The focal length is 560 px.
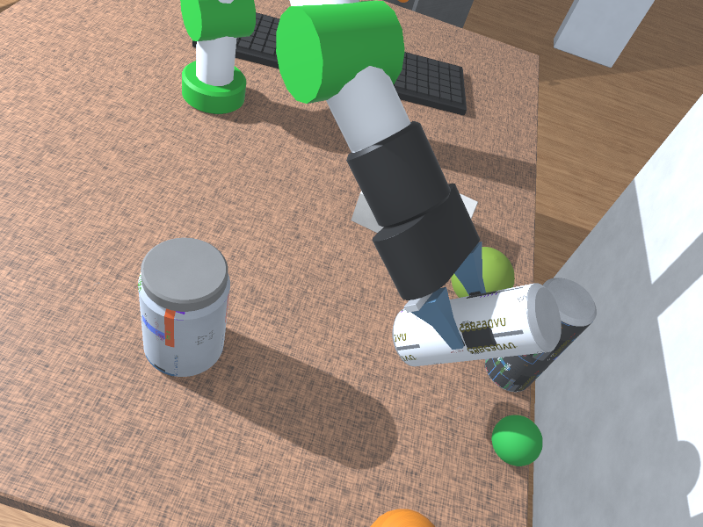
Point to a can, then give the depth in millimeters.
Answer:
(484, 328), 435 millimeters

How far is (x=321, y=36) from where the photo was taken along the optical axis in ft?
1.215

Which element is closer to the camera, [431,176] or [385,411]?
[431,176]

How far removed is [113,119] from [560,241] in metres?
1.448

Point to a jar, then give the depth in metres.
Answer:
[184, 306], 0.432 metres

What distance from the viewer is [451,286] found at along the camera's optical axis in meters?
0.664

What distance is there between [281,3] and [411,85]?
302 millimetres

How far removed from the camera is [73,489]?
0.438 metres

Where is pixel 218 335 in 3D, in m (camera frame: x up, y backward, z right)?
(-0.063, -0.492, -0.116)

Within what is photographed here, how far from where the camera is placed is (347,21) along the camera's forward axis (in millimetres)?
384

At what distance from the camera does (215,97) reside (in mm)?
742

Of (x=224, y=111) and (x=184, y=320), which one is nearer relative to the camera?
(x=184, y=320)

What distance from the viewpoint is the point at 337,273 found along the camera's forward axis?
63.7cm

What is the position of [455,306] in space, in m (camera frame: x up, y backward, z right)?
(-0.035, -0.462, 0.085)

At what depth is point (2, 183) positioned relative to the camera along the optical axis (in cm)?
60.9

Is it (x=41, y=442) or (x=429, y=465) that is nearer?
(x=41, y=442)

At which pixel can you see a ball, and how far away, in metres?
(517, 440), 0.507 metres

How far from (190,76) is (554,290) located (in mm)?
537

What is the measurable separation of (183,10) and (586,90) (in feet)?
7.331

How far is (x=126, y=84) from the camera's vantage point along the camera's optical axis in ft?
2.499
